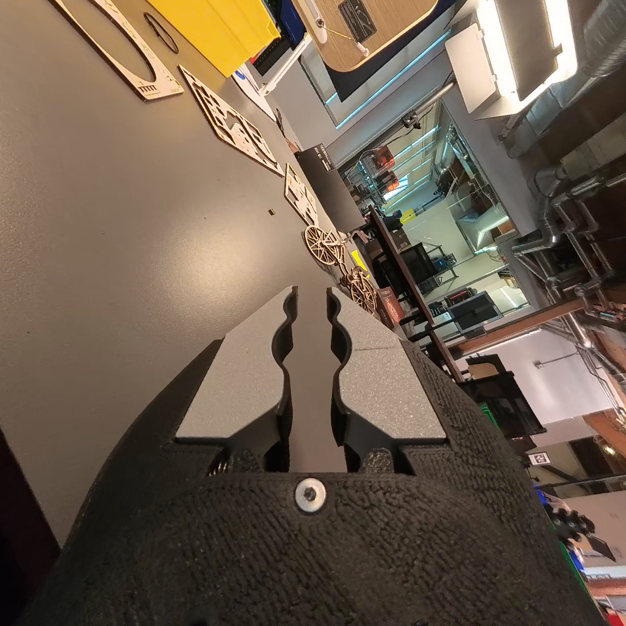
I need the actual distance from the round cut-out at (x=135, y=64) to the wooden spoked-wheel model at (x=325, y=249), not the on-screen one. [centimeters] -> 26.7cm.
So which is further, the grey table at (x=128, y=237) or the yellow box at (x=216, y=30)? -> The yellow box.
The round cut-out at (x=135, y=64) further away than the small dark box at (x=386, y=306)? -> No.
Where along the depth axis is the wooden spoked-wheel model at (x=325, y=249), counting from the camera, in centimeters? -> 39.7cm.
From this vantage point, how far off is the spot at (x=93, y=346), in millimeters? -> 99mm.
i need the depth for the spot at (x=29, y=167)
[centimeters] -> 10.9cm.
